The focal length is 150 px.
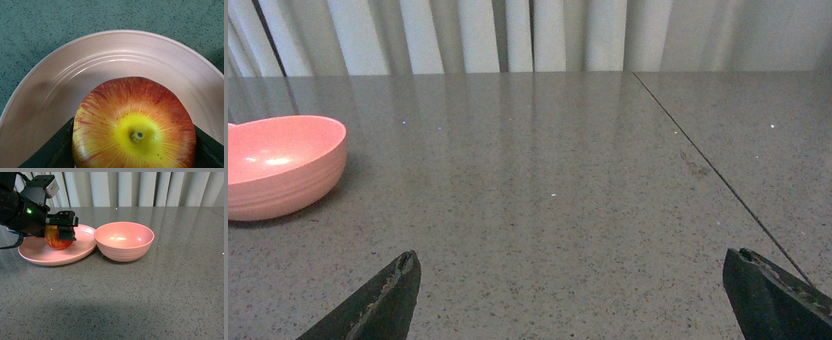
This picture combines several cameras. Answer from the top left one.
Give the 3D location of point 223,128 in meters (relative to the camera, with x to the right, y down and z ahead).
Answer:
(0.093, 0.037, 0.122)

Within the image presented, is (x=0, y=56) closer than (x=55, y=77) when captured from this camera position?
No

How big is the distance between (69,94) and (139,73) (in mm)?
71

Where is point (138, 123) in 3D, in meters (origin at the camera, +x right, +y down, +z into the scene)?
(0.013, 0.019, 0.072)

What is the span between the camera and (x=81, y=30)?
0.179 metres

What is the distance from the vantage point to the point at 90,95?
0.266 feet

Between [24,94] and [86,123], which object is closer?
[86,123]

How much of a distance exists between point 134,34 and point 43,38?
0.349 feet

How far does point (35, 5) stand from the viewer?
0.638 feet

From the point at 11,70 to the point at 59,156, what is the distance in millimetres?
131

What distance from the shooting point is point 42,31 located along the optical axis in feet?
0.582

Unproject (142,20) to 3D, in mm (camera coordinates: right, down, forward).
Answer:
(38, -80, 187)

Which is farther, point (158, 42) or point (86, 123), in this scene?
point (158, 42)

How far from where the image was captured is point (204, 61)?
132mm

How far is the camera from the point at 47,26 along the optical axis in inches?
7.12

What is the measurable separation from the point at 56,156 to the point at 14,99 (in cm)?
7.3

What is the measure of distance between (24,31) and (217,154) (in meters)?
0.213

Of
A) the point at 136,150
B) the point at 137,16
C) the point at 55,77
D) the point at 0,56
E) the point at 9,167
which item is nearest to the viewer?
the point at 136,150

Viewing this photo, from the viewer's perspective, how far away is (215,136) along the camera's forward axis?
0.123m

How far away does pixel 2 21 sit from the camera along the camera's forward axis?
0.183 m

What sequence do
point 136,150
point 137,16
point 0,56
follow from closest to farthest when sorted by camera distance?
point 136,150 < point 0,56 < point 137,16

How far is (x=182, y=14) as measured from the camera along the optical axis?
193mm
